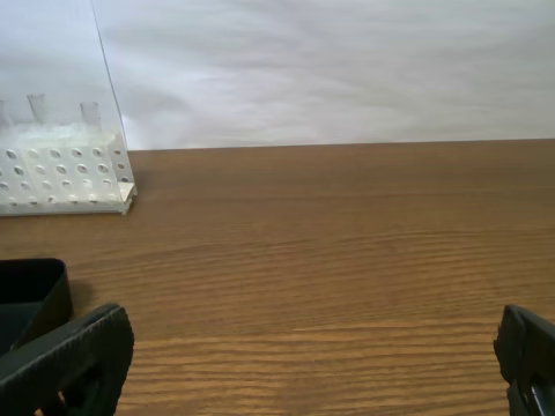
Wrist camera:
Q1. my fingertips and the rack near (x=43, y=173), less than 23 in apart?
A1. yes

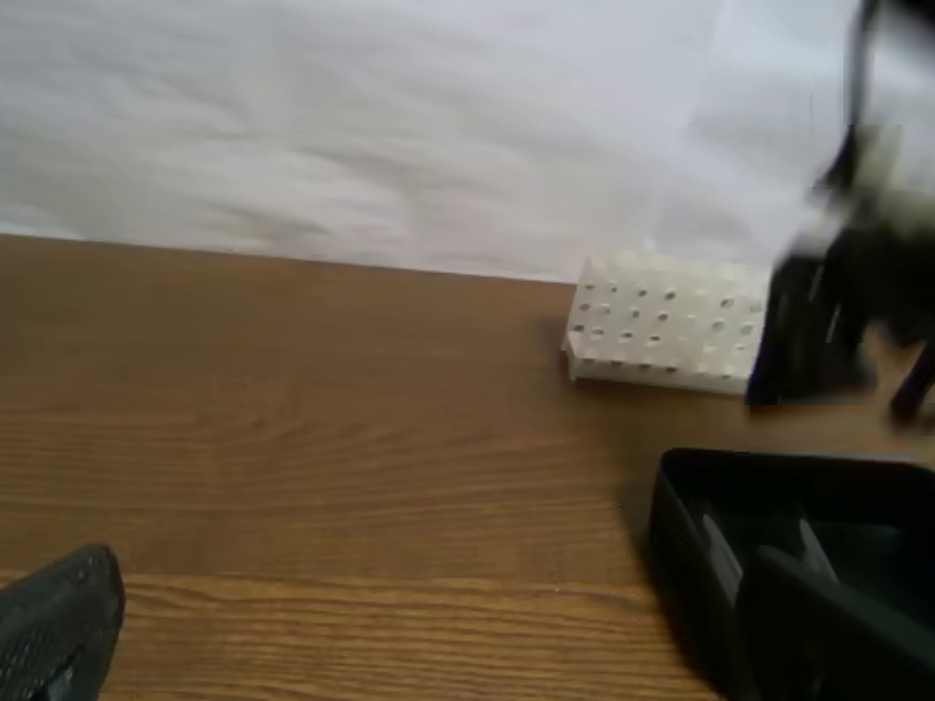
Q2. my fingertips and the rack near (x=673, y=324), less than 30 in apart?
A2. yes

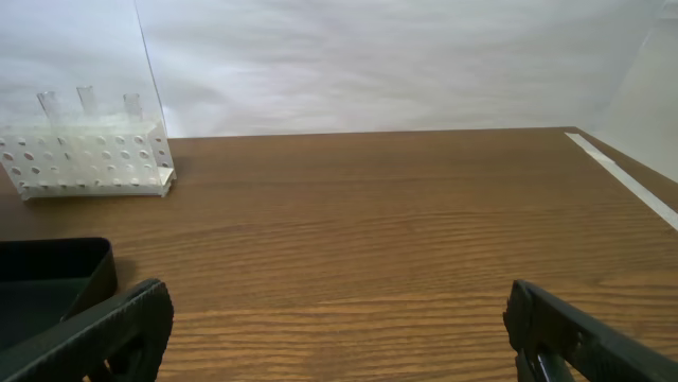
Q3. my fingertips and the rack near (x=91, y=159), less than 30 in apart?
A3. yes

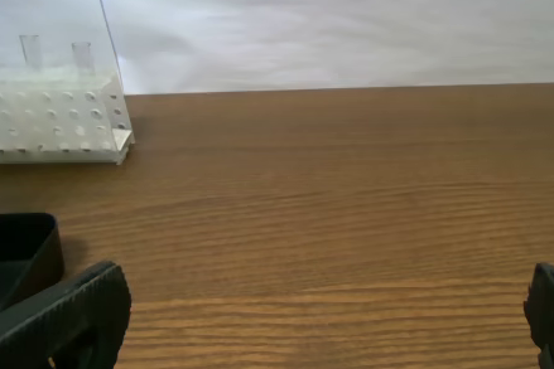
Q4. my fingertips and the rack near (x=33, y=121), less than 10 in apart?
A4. no

